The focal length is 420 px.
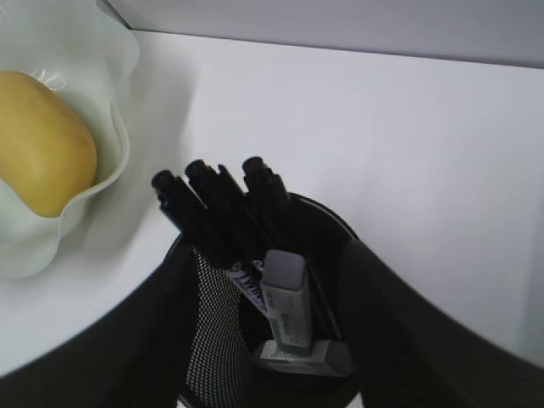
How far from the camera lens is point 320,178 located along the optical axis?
0.250m

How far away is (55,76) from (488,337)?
13.59 inches

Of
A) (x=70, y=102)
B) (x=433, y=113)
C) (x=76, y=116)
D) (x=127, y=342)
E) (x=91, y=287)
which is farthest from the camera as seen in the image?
(x=70, y=102)

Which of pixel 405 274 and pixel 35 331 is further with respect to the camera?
pixel 35 331

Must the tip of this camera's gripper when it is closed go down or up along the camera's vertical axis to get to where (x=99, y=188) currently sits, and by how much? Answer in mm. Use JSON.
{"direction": "up", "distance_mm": 26}

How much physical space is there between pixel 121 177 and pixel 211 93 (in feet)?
0.272

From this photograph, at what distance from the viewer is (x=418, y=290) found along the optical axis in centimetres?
21.9

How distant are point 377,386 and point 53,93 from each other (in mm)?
288

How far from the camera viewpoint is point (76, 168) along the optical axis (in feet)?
0.871

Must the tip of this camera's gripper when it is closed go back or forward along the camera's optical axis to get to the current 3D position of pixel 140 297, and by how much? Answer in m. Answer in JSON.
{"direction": "back", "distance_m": 0.033}

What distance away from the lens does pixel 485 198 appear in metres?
0.223

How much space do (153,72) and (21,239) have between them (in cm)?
14.4

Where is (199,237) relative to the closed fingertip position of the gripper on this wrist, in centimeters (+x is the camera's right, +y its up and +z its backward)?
(-2.4, 0.9, -1.9)

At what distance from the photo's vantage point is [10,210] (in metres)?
0.299

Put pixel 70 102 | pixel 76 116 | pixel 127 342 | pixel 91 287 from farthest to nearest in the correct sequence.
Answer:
pixel 70 102, pixel 76 116, pixel 91 287, pixel 127 342

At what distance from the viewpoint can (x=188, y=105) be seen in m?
0.287

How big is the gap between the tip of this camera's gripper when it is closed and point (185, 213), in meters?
0.034

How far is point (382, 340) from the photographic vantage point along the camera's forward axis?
8.5 cm

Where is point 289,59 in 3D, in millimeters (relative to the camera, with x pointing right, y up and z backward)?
(10, 86, -277)

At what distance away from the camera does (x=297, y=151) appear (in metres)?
0.259

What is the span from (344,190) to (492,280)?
0.289 ft

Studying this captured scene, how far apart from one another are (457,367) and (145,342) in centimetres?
5.2

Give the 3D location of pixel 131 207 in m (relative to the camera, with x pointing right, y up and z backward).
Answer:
(-0.093, -0.013, -0.273)

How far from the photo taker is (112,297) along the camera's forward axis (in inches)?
10.20

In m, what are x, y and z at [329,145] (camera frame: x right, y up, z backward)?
(0.034, 0.026, -0.254)

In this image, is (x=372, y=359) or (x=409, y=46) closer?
(x=372, y=359)
